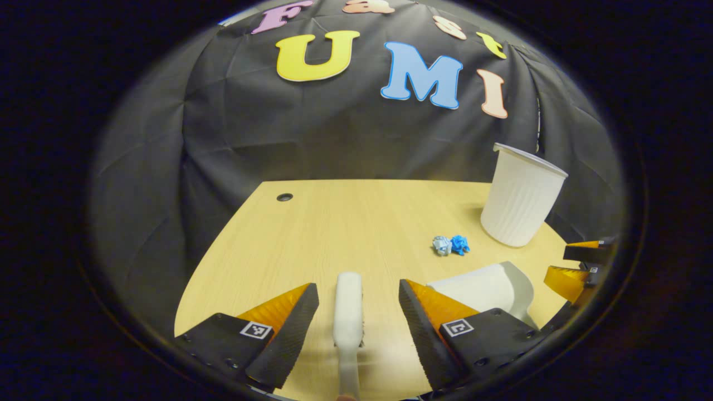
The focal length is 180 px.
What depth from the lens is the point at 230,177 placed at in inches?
25.36

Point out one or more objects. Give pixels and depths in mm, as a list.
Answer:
- small broom (348, 320): 183 mm
- bench (334, 234): 419 mm

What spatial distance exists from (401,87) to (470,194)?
1.890 feet

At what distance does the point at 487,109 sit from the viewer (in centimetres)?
53.8

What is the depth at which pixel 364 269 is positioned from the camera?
324 millimetres

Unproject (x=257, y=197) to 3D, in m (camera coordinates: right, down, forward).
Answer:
(-0.359, -0.025, 0.576)

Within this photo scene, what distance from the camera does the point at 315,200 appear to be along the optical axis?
571 mm

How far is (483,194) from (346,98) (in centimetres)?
74.0

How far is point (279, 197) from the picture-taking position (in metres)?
0.57

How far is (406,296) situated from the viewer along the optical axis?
115 millimetres

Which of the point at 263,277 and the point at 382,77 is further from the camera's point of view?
the point at 382,77

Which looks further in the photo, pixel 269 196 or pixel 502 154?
pixel 269 196

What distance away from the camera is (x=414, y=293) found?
112mm

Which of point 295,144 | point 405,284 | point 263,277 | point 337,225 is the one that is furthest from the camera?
point 295,144

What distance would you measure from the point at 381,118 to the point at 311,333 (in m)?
0.73

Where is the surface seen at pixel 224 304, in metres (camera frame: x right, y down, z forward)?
(-0.236, 0.206, 0.201)

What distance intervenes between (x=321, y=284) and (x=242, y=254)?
0.20 meters

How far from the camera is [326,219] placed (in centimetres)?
47.5
